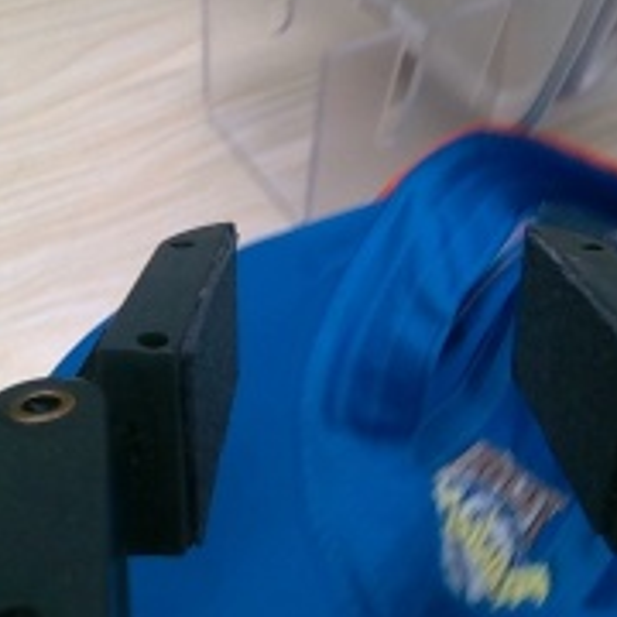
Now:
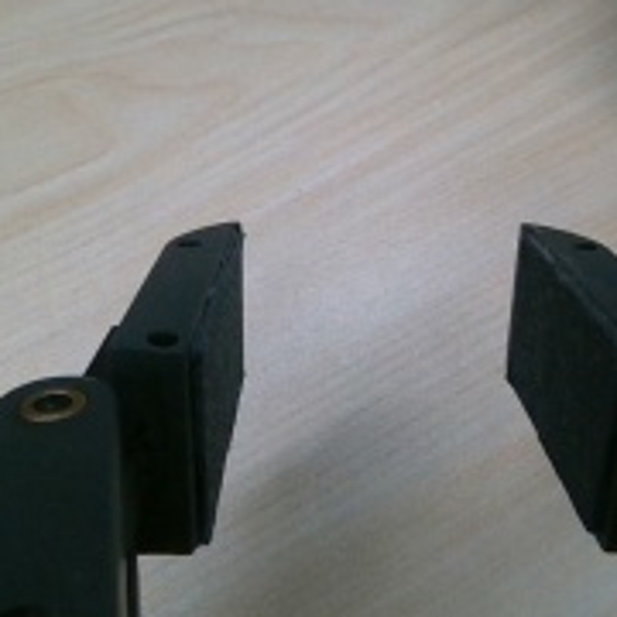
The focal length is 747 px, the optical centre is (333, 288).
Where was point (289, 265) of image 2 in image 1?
hidden
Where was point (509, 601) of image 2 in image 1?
out of view
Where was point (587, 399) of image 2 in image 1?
on the gripper
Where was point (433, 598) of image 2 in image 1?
out of view
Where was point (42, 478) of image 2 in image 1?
on the gripper
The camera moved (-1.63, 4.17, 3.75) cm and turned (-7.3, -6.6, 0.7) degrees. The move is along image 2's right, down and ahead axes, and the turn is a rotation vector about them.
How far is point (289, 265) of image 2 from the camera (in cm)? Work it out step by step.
Match in image 1: hidden, so can't triangulate
Estimated depth ~ 14.6 cm
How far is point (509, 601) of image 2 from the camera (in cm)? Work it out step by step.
Match in image 1: out of view, so can't triangulate
Estimated depth ~ 11.5 cm
